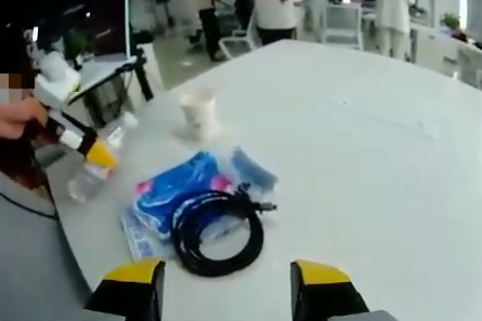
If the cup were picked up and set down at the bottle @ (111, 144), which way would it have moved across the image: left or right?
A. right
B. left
B
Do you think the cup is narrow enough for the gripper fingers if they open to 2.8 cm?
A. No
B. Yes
A
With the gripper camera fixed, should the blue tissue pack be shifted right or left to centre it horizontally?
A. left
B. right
B
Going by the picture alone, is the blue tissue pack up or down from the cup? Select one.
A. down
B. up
A
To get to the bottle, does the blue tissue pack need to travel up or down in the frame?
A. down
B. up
B
